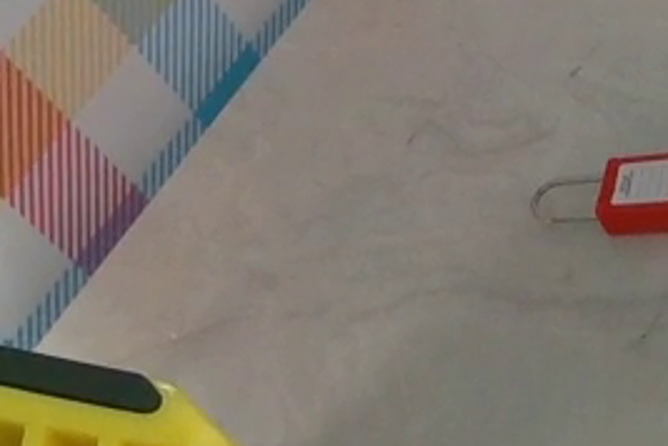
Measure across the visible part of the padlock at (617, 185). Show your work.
Actual span ≈ 4.0 cm
Edges: (616, 159), (620, 234)
Span in pixels = √((620 - 616)² + (234 - 159)²) = 75 px
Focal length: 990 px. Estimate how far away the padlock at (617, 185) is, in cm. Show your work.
Distance = focal length · actual span / span in pixels = 990 · 4.0 / 75 = 52.8 cm
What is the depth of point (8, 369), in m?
0.15
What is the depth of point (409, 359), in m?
0.54
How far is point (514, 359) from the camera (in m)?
0.50
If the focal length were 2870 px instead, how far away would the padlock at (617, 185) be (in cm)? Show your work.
Distance = focal length · actual span / span in pixels = 2870 · 4.0 / 75 = 153.1 cm
